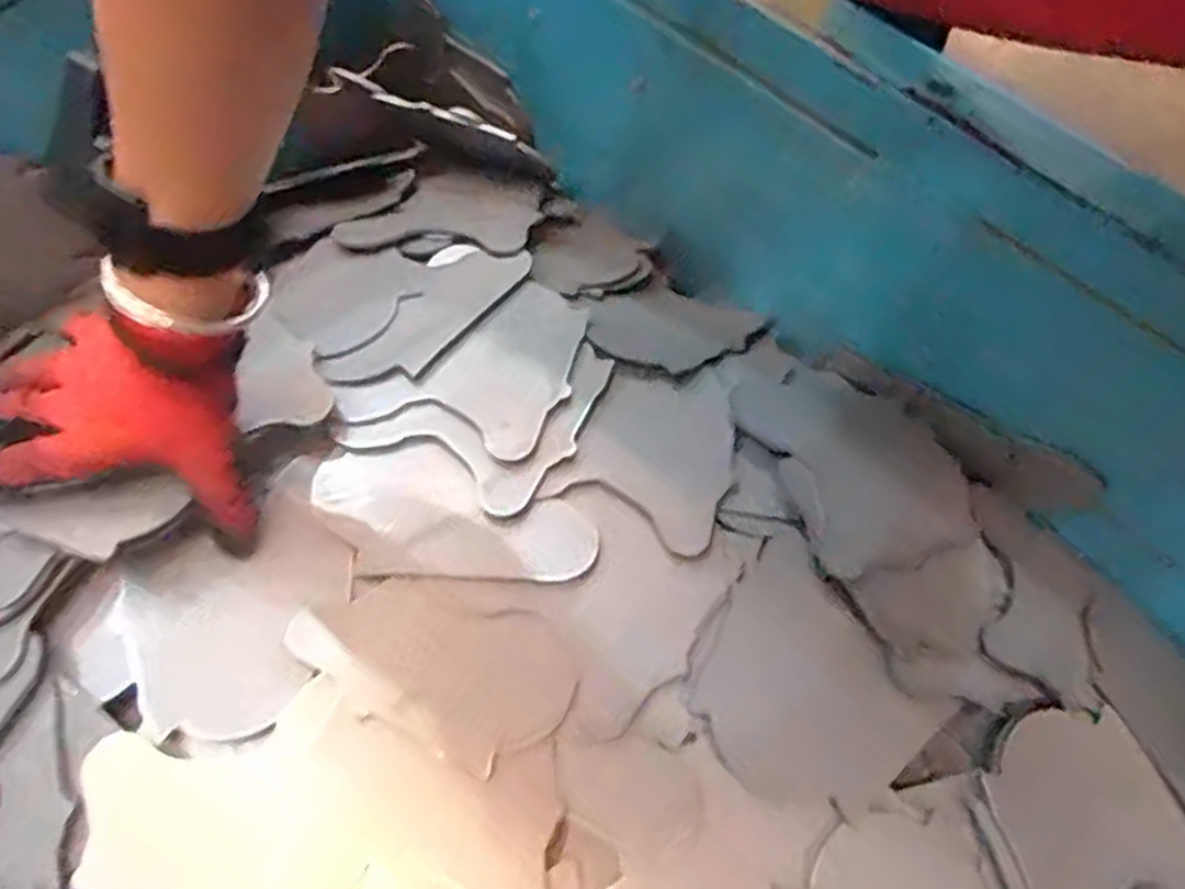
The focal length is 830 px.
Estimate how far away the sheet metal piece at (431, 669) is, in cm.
40.9
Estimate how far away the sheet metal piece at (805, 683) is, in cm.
41.8
